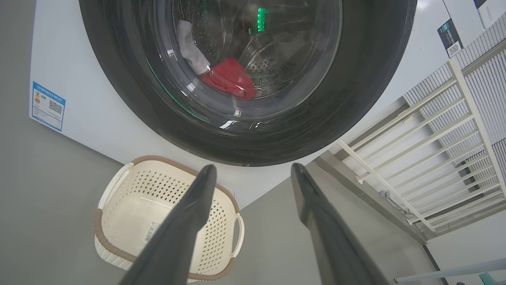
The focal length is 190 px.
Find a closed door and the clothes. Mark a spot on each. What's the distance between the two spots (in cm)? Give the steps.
Closed door: pixel (368, 78), depth ≈ 31.2 cm
Clothes: pixel (229, 78), depth ≈ 44.7 cm
Gap across the image ≈ 24.6 cm
Depth gap = 44.7 - 31.2 = 13.5 cm
Distance = √(gap across the image² + depth gap²) = √(24.6² + 13.5²) = 28.1 cm
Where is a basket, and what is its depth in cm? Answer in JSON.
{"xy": [150, 179], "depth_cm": 48.8}
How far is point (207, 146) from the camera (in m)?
0.398
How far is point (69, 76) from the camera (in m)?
0.362
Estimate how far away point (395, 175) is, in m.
1.652
